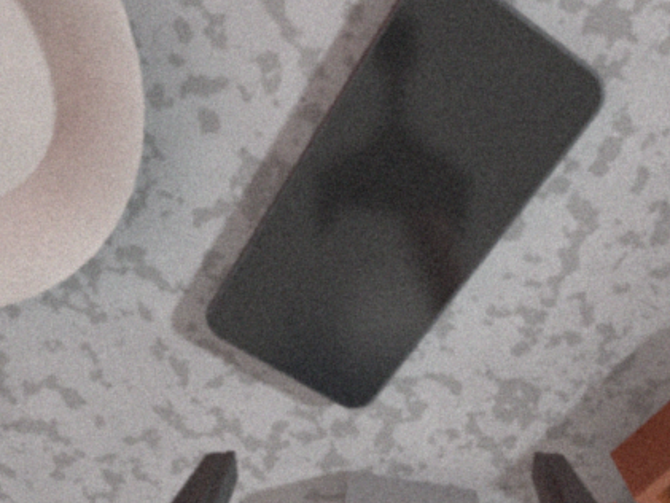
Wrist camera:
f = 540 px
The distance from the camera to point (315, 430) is 22.2 cm.
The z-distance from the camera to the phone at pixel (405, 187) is 17.5 cm.
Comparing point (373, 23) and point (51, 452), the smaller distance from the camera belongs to point (373, 23).
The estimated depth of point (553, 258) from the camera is 18.6 cm.
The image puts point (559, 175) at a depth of 17.6 cm.
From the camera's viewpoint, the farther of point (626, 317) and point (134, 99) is point (626, 317).
